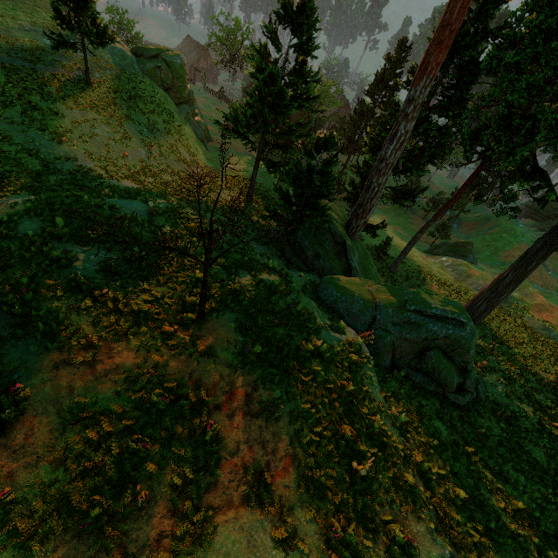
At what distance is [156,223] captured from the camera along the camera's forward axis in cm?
1325

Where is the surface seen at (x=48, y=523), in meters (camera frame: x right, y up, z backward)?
(-3.99, -4.24, -4.83)

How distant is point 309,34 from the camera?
775 inches

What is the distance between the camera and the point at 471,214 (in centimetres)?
6147

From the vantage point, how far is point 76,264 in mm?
8766

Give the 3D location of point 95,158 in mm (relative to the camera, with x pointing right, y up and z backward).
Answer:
(-13280, 8737, -20188)

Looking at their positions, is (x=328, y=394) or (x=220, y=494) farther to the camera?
(x=328, y=394)

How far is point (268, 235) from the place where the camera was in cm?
2202

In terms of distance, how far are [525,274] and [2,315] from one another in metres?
31.3

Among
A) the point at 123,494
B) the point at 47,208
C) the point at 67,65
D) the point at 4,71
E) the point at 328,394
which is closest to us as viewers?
the point at 123,494

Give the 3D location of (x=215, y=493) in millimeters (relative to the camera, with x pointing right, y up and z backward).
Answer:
(-1341, -4559, -5918)

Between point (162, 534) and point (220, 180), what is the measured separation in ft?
107

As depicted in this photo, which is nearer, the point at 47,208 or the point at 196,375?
the point at 196,375

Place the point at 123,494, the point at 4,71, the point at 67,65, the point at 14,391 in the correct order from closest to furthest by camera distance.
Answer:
the point at 123,494, the point at 14,391, the point at 4,71, the point at 67,65

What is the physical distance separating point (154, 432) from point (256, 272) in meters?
8.15

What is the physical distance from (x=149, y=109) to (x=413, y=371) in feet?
111

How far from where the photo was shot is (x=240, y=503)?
5.97 metres

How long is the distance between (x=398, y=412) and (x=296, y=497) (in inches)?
264

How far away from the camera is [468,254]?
3953 centimetres

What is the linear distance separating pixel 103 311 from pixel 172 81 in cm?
3621

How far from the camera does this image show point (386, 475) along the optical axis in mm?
7902

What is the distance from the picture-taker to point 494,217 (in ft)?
180

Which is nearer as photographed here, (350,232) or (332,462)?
(332,462)
